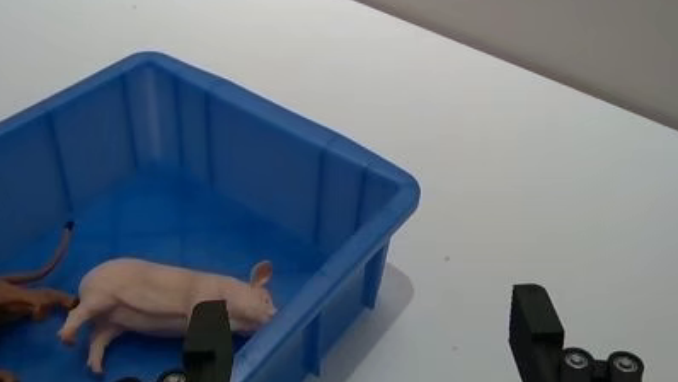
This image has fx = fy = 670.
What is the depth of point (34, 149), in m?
0.31
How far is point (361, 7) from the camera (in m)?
0.58
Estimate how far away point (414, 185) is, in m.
0.30
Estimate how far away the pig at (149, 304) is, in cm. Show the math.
Real size: about 9.1 cm
Opposite edges: (60, 329), (272, 270)
Apparent size = sqrt((272 - 60)^2 + (329 - 270)^2) = 220 px
Distance from the camera = focal length * real size / apparent size = 670 * 9.1 / 220 = 27.7 cm
